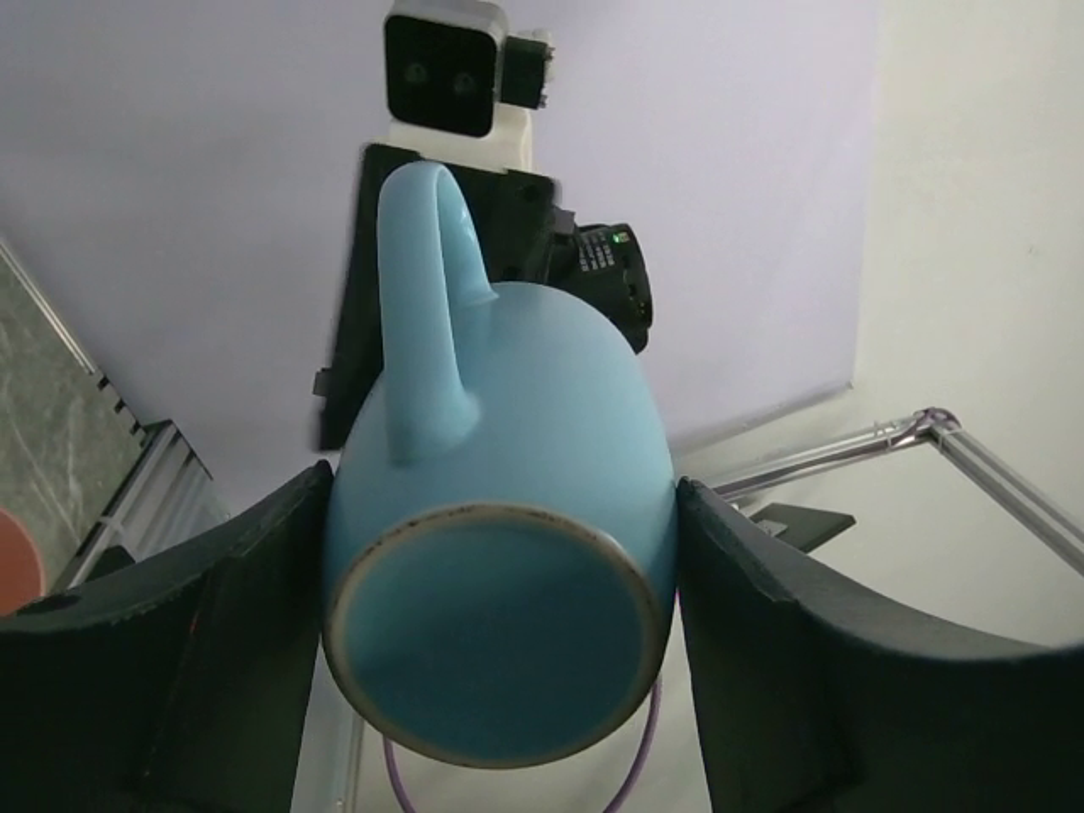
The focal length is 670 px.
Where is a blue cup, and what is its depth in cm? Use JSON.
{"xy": [502, 532], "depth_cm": 9.9}
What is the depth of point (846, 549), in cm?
112.0
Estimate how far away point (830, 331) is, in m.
0.900
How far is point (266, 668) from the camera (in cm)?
10.1
